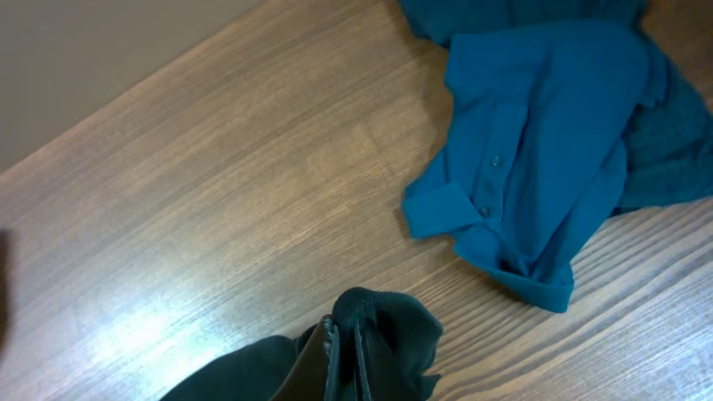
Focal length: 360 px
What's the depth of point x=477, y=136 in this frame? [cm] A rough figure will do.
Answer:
42 cm, roughly.
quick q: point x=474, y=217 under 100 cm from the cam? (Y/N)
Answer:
Y
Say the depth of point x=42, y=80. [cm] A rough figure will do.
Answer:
Roughly 51 cm from the viewpoint.
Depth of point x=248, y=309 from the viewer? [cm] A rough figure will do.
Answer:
Its depth is about 46 cm.
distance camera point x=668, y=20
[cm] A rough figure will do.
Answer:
Around 46 cm.
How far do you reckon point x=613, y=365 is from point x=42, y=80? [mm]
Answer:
Around 800 mm.
